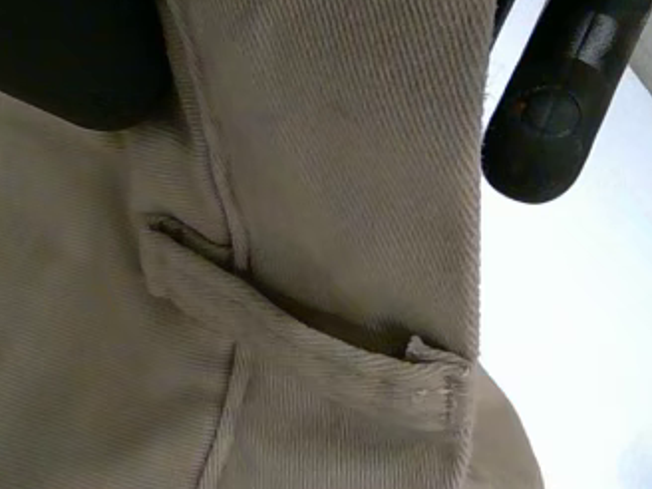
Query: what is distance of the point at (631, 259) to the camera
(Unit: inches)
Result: 17.6 in.
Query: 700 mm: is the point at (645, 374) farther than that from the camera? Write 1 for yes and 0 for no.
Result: 0
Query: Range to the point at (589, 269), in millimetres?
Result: Maybe 408 mm.
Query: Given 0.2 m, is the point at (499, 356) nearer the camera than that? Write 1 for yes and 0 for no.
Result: 0
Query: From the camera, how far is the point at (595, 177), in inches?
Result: Approximately 18.7 in.
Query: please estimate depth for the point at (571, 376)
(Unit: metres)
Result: Its depth is about 0.348 m.
